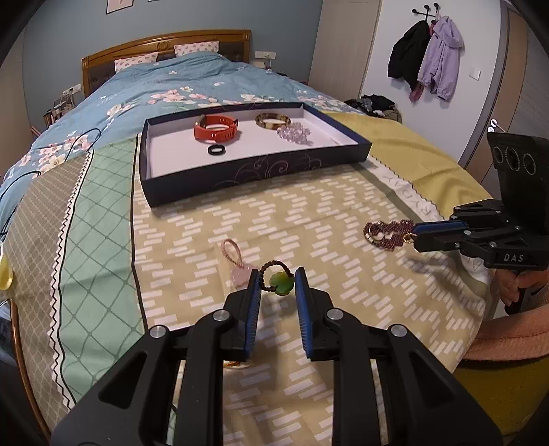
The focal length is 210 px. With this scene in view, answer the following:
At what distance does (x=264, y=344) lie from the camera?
113mm

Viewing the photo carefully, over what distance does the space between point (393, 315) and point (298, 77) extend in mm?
2903

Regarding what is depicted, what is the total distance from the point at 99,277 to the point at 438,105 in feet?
6.389

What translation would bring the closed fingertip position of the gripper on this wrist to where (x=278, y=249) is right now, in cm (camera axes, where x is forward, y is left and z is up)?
(3.6, -0.1, 1.3)

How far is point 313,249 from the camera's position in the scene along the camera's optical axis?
17.1 cm

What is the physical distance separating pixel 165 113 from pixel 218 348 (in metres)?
0.604

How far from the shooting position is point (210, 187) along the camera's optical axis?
0.657ft

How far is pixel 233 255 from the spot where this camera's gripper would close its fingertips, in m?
0.043

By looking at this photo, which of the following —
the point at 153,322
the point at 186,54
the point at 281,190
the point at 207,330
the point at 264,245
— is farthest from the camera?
the point at 186,54

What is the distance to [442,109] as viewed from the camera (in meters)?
1.080

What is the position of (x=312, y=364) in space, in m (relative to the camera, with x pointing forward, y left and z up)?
(0.107, -0.022, -0.087)

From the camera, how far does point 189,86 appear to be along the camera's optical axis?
78.4cm

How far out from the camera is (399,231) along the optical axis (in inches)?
7.81

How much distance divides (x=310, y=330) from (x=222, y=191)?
0.546 ft

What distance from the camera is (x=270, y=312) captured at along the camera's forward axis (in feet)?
0.425

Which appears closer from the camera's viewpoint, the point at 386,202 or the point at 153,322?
the point at 153,322

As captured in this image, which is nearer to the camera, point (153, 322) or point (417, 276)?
point (153, 322)

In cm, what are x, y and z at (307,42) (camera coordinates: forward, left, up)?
(191.3, -37.9, 223.9)

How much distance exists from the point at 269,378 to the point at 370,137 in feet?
1.422

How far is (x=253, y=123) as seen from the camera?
1.105 ft

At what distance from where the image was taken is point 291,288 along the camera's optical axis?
127mm

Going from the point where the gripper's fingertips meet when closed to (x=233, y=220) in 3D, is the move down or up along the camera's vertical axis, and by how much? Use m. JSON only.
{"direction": "up", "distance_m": 0.036}

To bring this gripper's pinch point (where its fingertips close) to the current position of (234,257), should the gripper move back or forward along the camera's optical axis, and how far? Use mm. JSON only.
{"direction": "forward", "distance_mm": 26}

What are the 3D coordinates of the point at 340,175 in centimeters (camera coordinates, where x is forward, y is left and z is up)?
(25.6, -8.1, 5.8)

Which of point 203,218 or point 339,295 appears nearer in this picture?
point 339,295

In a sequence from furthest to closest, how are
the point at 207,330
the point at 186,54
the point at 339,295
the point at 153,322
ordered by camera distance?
the point at 186,54
the point at 339,295
the point at 153,322
the point at 207,330

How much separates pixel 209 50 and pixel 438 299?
2265mm
